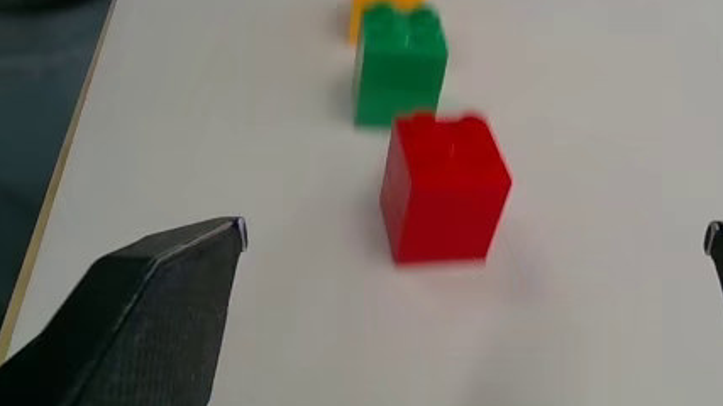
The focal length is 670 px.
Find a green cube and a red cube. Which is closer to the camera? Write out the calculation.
Green cube: at (402, 58), depth ≈ 22.9 cm
Red cube: at (447, 181), depth ≈ 18.0 cm
Comparison: 18.0 < 22.9
Closer to the camera: red cube
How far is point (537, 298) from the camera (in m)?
0.203
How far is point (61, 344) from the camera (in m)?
0.061
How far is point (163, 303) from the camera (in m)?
0.072
